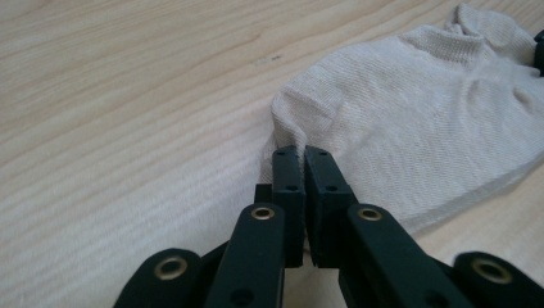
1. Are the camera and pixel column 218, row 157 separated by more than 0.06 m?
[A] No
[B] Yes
[B]
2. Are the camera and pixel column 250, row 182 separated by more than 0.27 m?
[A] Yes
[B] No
[B]
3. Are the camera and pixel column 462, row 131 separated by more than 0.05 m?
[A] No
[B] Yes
[B]
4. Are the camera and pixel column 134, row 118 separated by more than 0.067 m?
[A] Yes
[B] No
[A]
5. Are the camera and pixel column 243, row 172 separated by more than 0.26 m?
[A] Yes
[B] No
[B]
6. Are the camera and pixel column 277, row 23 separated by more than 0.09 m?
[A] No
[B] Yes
[B]
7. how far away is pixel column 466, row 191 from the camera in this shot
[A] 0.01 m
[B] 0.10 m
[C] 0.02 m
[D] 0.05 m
[B]
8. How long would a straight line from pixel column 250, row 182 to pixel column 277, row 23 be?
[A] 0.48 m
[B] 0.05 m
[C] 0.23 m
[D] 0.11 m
[D]
